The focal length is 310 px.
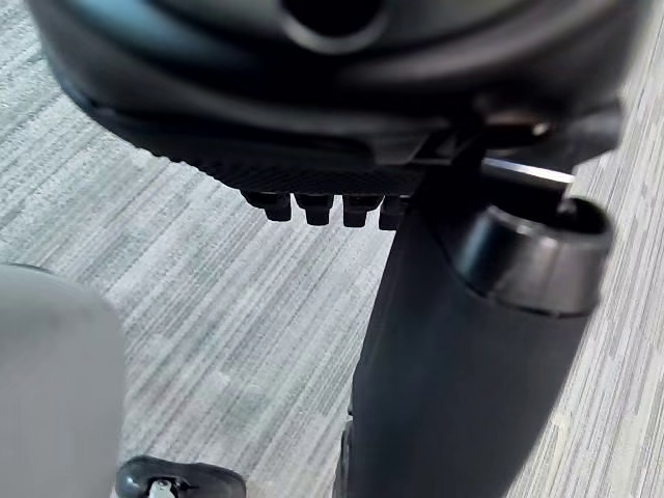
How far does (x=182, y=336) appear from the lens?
0.463 metres

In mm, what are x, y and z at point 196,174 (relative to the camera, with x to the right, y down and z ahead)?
(-233, -143, 490)

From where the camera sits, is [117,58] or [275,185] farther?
[275,185]

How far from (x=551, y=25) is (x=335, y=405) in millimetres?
574

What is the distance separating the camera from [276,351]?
0.511 m

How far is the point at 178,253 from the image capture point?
47.2 cm

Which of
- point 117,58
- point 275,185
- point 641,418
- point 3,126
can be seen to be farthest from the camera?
point 641,418

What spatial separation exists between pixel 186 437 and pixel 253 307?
0.208 meters

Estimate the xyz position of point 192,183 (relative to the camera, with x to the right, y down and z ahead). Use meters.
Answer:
(-0.238, -0.130, 0.487)

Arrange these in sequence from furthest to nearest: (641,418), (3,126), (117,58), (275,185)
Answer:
(641,418) > (3,126) > (275,185) > (117,58)

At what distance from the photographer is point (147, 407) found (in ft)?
1.436

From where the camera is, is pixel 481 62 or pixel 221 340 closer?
pixel 481 62

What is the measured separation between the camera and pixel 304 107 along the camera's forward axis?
48 millimetres

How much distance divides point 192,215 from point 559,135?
51.4 cm

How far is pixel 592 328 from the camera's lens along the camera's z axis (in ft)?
2.849

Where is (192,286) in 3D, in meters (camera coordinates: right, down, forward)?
(-0.232, 0.033, 0.474)

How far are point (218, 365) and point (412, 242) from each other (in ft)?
1.621

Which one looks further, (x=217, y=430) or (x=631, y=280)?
(x=631, y=280)

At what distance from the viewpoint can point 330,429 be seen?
0.534 meters

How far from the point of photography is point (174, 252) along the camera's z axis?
1.541 ft

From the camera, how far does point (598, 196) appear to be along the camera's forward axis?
945mm

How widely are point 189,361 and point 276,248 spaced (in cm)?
21.8

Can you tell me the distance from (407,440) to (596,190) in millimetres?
1197
